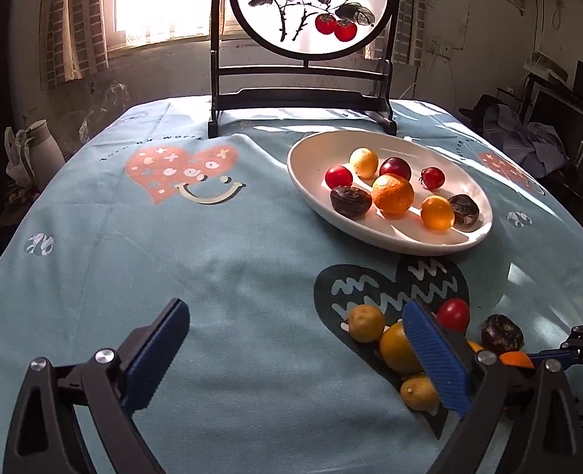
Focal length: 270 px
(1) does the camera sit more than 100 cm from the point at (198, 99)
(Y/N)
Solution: N
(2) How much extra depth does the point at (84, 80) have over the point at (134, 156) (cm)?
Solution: 42.7 cm farther.
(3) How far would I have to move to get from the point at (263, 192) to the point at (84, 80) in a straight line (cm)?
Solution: Looks like 114.2 cm.
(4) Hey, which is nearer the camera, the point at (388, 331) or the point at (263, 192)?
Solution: The point at (388, 331) is nearer.
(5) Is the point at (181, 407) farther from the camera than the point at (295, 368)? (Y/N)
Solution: N
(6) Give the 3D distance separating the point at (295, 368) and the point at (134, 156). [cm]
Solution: Around 34.5 cm, point to point.
